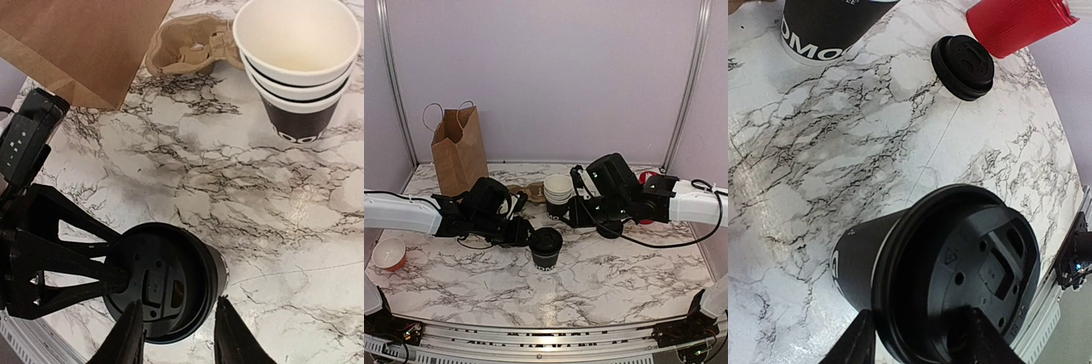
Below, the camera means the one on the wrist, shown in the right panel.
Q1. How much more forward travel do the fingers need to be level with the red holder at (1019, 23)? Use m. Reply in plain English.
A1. Only counting the approach direction, the red holder at (1019, 23) is forward of the fingertip plane by 0.307 m.

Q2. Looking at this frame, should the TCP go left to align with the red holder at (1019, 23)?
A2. No.

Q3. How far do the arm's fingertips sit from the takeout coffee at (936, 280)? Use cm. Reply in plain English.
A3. Straight-line range from the fingertips to the takeout coffee at (936, 280): 2.6 cm.

